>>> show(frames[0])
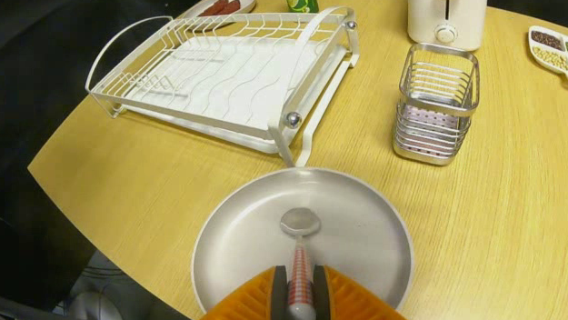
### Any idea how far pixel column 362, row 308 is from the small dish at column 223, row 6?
About 78.7 cm apart.

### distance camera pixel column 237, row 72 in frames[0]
Somewhere near 45.1 cm.

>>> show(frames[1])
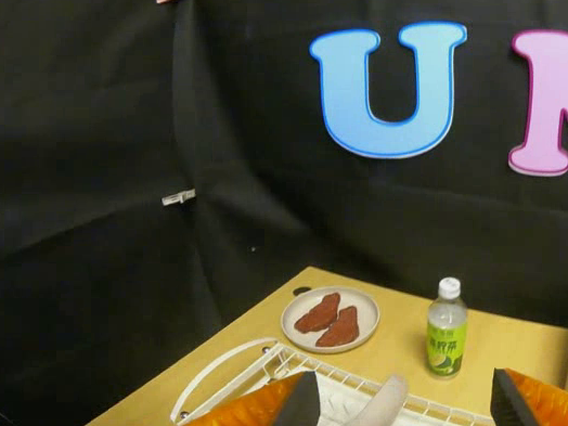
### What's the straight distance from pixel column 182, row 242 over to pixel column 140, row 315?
Roughly 28.4 cm in a straight line.

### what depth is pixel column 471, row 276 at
Roughly 66.4 cm.

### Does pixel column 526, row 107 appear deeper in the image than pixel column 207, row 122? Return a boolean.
false

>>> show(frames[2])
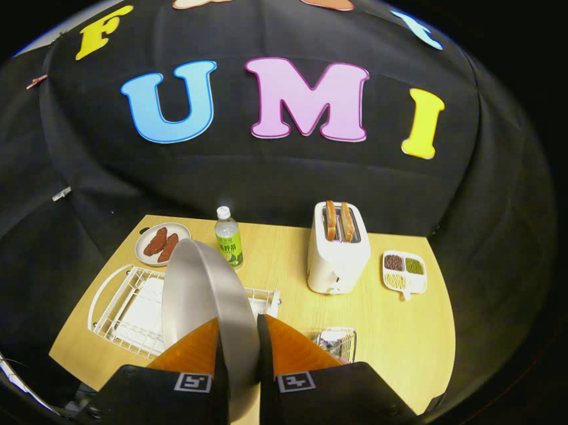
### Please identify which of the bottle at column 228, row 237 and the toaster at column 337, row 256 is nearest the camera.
It's the toaster.

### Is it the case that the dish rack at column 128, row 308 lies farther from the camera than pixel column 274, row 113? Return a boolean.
false

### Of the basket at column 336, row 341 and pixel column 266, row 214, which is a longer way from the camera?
Pixel column 266, row 214 is further away.

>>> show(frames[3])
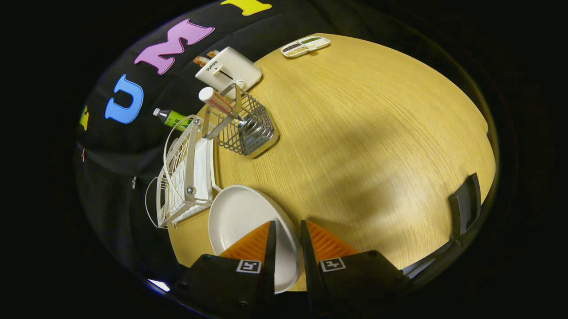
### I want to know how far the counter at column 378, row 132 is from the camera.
About 13.7 cm from the camera.

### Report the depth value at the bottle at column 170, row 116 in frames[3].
34.9 cm or so.

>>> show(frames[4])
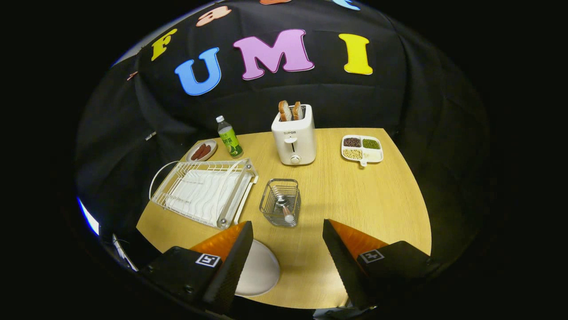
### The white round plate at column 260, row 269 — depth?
I'd say 22.9 cm.

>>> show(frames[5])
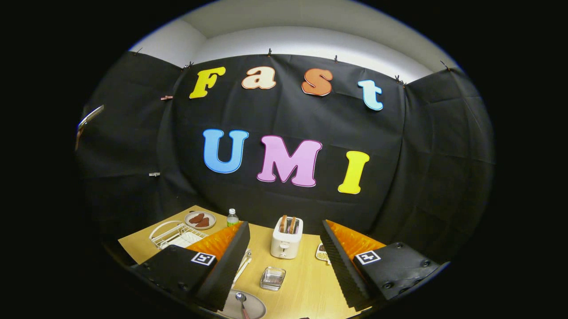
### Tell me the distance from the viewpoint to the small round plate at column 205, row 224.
The depth is 66.5 cm.

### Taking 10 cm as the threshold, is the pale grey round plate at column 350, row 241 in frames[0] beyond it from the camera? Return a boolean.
true

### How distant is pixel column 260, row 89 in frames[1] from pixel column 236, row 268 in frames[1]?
My estimate is 62.9 cm.

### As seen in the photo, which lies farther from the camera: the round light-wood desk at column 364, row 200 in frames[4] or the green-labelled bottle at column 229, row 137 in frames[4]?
The green-labelled bottle is further away.

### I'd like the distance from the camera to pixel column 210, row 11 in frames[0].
Its depth is about 65.4 cm.

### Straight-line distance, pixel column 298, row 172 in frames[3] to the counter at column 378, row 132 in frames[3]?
They're about 11.0 cm apart.

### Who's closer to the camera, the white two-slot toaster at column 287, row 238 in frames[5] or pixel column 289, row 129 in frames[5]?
That's the white two-slot toaster at column 287, row 238 in frames[5].

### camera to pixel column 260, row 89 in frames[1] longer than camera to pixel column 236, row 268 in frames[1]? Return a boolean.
false

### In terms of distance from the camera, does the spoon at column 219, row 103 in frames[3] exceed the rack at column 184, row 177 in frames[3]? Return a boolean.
false

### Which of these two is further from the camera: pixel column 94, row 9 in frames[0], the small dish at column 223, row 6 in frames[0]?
Pixel column 94, row 9 in frames[0] is deeper.

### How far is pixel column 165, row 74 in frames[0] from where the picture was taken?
About 52.0 cm from the camera.

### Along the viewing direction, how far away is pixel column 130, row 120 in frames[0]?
I'd estimate 47.9 cm.

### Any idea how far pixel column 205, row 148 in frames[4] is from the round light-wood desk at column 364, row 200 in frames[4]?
Close to 76.6 cm.

